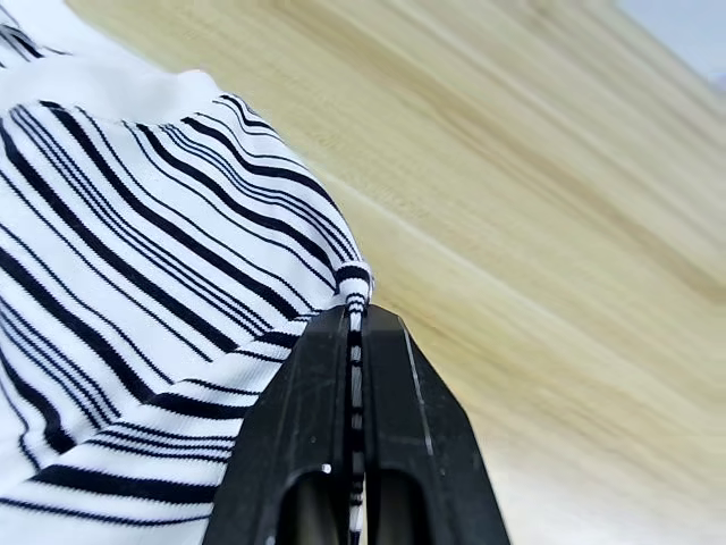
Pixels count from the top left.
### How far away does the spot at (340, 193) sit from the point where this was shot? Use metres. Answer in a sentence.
Measured from the camera, the spot at (340, 193) is 0.159m away.

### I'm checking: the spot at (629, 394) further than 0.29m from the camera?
No

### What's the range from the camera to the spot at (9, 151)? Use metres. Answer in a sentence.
The spot at (9, 151) appears at a camera distance of 0.100m.

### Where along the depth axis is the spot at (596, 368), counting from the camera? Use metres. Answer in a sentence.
The spot at (596, 368) has a depth from the camera of 0.174m.

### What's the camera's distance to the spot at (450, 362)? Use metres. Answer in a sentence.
Seen from the camera, the spot at (450, 362) lies at a depth of 0.142m.

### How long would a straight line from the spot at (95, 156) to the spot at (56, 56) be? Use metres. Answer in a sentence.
A string stretched from the spot at (95, 156) to the spot at (56, 56) would measure 0.052m.

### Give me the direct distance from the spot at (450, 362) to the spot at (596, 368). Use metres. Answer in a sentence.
The spot at (596, 368) lies at a distance from the spot at (450, 362) of about 0.088m.

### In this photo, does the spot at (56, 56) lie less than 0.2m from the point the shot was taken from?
Yes

